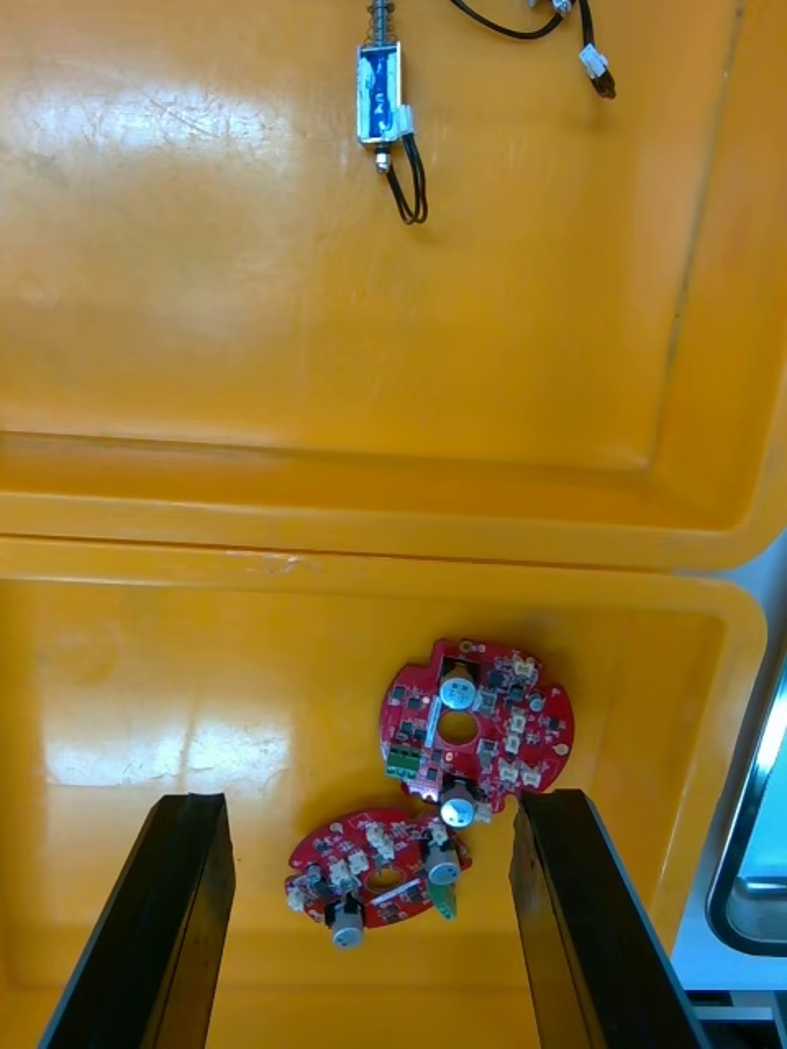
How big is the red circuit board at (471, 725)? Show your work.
Real size: about 9.0 cm
Edge pixels: (387, 697), (567, 757)
Apparent size = sqrt((567 - 387)^2 + (757 - 697)^2) = 190 px
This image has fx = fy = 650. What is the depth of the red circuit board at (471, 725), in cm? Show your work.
Distance = focal length * real size / apparent size = 650 * 9.0 / 190 = 30.8 cm
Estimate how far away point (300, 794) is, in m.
0.319
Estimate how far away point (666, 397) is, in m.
0.270
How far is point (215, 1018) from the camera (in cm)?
34.6
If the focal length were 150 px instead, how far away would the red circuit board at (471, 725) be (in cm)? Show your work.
Distance = focal length * real size / apparent size = 150 * 9.0 / 190 = 7.1 cm
